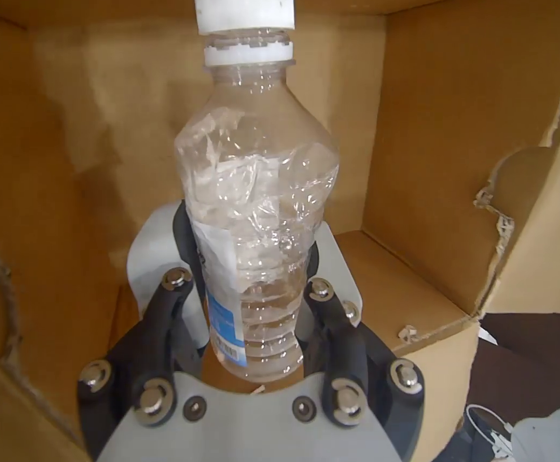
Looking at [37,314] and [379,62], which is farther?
[379,62]

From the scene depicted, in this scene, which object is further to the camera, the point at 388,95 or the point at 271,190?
the point at 388,95

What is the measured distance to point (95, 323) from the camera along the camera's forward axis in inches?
6.94

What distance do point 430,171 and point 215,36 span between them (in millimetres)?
206

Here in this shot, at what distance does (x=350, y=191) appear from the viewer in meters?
0.30

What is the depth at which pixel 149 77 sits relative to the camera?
0.18 m

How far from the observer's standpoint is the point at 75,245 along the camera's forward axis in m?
0.17

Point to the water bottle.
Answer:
(251,199)

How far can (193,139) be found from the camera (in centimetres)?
8.4

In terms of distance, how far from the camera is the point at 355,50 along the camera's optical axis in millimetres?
223

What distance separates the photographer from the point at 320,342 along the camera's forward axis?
81 mm

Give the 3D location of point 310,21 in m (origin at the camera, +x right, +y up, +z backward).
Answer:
(0.025, 0.169, -0.202)

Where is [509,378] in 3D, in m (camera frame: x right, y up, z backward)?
(0.596, -0.381, -0.679)

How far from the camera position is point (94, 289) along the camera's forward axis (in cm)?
18.5

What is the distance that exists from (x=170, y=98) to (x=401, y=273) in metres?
0.26

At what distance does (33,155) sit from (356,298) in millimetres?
192

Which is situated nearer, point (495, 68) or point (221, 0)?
point (221, 0)

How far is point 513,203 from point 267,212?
0.18 meters
